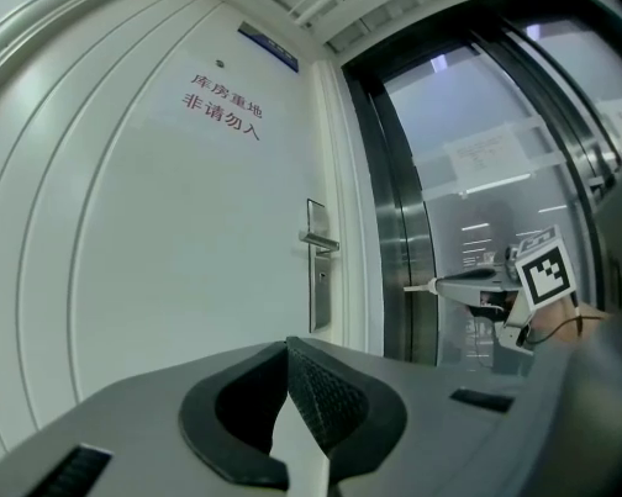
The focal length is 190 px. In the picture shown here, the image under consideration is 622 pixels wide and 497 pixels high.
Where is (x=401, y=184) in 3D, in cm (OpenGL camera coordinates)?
(44.3, 30.9, -84.7)

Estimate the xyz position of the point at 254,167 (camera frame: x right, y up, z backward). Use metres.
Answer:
(-0.118, 0.177, -0.369)

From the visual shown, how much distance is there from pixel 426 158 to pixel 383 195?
0.313 m

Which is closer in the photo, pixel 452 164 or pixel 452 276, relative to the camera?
pixel 452 276

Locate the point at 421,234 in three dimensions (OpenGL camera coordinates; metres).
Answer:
(0.481, 0.059, -0.761)

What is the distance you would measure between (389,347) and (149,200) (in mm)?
822

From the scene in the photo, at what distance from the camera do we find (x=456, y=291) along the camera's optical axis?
9.29 inches

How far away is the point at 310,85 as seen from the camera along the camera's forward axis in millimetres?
654

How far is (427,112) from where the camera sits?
78.2 centimetres

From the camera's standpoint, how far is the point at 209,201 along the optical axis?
11.14 inches

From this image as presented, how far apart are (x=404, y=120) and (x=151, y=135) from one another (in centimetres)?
114.8

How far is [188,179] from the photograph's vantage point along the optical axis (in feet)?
0.845

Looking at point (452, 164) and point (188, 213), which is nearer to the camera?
point (188, 213)

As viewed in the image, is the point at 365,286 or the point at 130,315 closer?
the point at 130,315

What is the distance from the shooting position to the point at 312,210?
490 millimetres

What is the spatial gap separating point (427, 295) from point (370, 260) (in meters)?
0.312

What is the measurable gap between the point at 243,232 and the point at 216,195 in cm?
8.3

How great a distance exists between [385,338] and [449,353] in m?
0.289

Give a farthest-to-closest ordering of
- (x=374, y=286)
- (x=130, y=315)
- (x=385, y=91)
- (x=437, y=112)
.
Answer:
(x=385, y=91), (x=437, y=112), (x=374, y=286), (x=130, y=315)

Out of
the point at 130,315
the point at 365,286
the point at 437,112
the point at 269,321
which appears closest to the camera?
the point at 130,315

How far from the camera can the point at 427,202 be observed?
769mm

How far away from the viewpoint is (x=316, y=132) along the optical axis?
1.951ft

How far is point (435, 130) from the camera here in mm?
758
